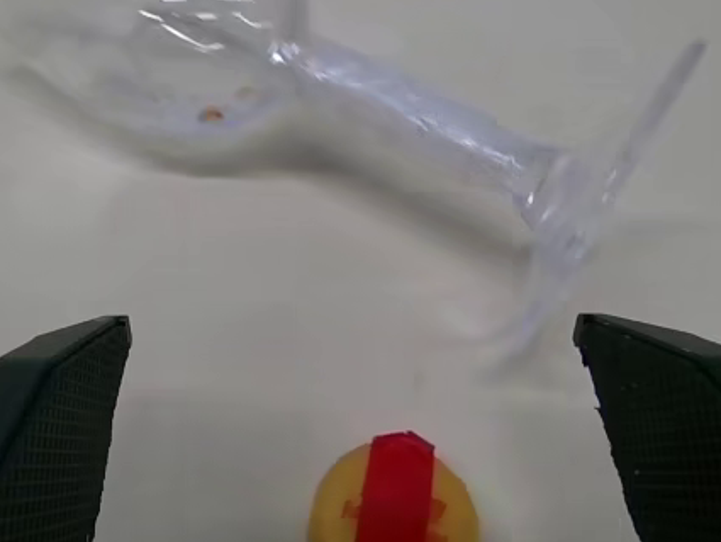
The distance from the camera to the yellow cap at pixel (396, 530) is 4.2 in.
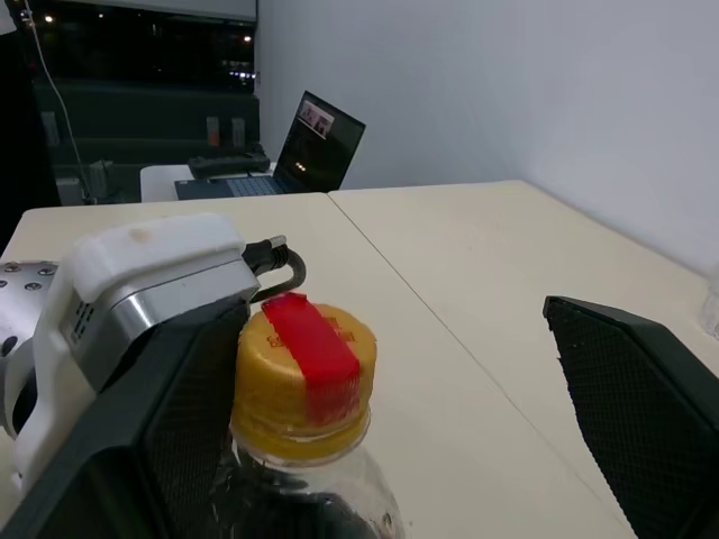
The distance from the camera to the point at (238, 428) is 3.2 in.
